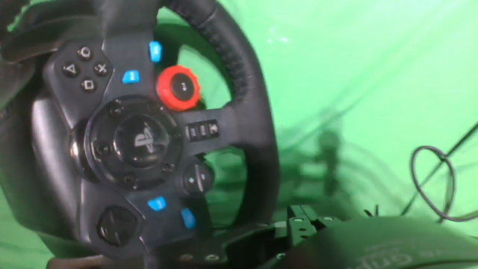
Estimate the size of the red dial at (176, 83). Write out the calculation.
Physical size ≈ 3.5 cm
Opposite edges: (170, 66), (185, 110)
Size in the image = √((185 - 170)² + (110 - 66)²) = 46 px
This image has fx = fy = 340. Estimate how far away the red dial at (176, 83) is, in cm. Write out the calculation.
Depth = focal length · physical size / size in the image = 340 · 3.5 / 46 = 25.9 cm
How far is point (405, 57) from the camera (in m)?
0.381
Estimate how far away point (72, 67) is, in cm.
22.3
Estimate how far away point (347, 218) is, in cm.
41.7
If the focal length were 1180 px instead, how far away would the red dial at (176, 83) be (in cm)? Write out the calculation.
Depth = focal length · physical size / size in the image = 1180 · 3.5 / 46 = 89.8 cm
